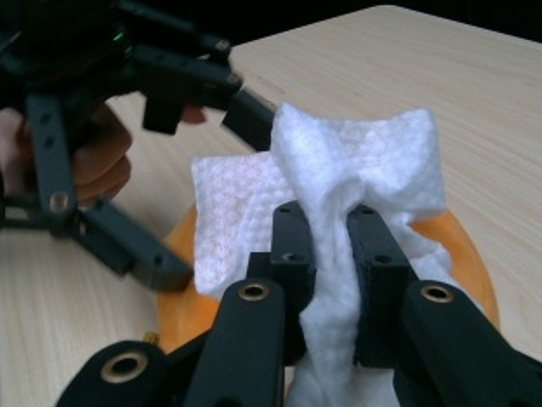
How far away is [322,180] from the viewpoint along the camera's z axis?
9.3 cm

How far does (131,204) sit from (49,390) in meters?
0.139

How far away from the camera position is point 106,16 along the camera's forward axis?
0.163 metres

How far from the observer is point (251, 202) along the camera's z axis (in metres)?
0.116

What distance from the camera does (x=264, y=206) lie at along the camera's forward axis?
11.2 centimetres

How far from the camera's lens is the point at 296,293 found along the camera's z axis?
0.076 meters

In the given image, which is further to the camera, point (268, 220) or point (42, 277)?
point (42, 277)

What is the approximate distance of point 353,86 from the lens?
0.407 m

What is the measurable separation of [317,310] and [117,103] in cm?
41.8

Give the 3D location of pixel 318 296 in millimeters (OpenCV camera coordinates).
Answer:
(10, 19, 78)

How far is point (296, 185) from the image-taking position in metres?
0.099

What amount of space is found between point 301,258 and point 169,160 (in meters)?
0.278

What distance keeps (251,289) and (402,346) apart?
3.1 cm

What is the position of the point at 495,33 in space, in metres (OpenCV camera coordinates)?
(0.295, -0.222, 0.481)

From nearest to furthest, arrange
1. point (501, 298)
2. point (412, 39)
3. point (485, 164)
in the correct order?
point (501, 298), point (485, 164), point (412, 39)

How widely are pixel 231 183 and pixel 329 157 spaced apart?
0.124 feet

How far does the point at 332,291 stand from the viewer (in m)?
0.079

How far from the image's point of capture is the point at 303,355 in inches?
3.08

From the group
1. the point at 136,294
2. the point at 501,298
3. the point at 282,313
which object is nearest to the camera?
the point at 282,313

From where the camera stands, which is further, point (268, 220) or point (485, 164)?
point (485, 164)

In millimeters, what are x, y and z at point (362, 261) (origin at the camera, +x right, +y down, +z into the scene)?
(19, 12, 78)

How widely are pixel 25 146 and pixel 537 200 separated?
0.299 metres

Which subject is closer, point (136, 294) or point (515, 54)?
point (136, 294)
